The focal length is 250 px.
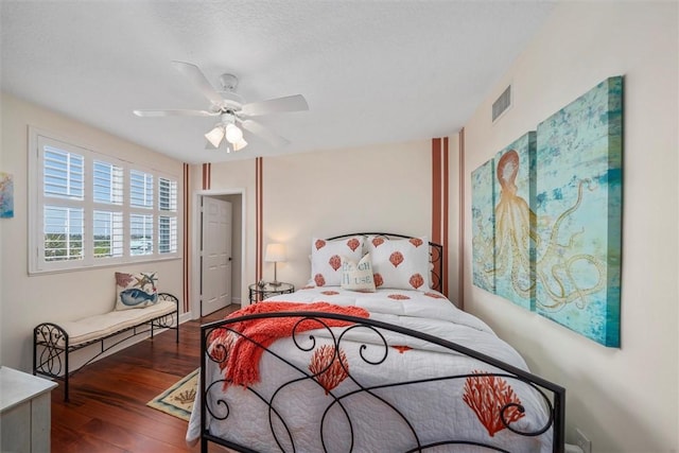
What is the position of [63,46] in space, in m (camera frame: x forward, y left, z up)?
(1.54, 1.67, 1.09)

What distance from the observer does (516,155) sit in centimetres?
161

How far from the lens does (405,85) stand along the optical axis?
195 cm

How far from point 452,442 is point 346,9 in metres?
1.99

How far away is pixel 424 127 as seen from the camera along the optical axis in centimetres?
274

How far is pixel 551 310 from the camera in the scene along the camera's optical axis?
1269 mm

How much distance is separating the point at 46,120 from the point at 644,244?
4.12m

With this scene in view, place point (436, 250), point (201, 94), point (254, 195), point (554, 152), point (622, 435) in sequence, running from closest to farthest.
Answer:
point (622, 435)
point (554, 152)
point (201, 94)
point (436, 250)
point (254, 195)

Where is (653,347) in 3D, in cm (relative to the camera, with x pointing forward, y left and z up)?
(84, -104, -40)

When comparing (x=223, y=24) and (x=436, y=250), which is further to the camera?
(x=436, y=250)

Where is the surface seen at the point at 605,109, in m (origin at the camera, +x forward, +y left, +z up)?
(0.98, -1.02, 0.45)

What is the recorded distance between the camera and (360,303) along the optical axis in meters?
1.86

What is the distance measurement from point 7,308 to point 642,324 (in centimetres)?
393

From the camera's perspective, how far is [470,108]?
2.32 meters

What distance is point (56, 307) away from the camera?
2383 millimetres

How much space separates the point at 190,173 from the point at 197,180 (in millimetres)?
163

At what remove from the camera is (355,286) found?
95.0 inches

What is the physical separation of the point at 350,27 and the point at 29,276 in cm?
324

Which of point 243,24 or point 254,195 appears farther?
point 254,195

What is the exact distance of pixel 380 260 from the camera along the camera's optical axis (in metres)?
2.62

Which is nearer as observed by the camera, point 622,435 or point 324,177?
point 622,435

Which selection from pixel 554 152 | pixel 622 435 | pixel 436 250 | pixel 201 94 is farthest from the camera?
pixel 436 250

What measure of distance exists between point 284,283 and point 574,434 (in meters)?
2.99
